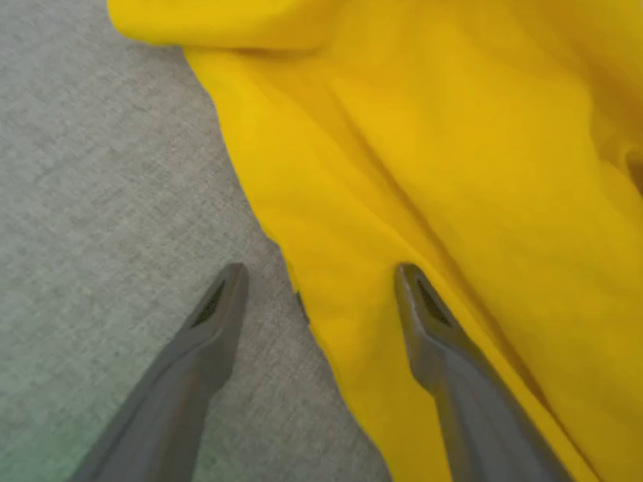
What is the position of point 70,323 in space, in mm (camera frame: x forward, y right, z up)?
(95, -60, -20)

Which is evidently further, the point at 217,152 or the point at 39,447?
the point at 217,152

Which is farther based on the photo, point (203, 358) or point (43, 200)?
point (43, 200)

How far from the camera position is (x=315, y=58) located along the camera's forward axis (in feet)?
0.416

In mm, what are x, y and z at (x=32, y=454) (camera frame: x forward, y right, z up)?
(84, -62, -46)

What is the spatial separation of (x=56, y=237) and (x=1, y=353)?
3.0cm

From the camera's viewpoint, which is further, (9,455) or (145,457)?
(9,455)

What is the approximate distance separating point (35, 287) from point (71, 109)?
0.055 meters

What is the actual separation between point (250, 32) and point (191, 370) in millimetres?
92

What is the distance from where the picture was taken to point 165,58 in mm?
127

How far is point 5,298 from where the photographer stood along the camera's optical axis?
0.093 meters

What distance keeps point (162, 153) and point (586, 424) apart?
13.7 cm

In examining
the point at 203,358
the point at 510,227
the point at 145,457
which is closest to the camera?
the point at 145,457

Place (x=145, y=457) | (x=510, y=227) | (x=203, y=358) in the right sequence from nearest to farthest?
(x=145, y=457) → (x=203, y=358) → (x=510, y=227)

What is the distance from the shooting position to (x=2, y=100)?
0.112 meters

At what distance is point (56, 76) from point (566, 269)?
16.0 centimetres

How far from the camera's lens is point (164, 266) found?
104 mm

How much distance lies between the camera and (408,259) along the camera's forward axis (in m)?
0.104

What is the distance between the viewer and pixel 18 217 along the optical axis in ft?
0.328

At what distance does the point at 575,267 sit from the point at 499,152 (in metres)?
0.037

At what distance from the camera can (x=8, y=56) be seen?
0.392 ft

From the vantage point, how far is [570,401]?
9.8cm

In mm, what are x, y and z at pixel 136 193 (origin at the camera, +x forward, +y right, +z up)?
(109, -52, 14)
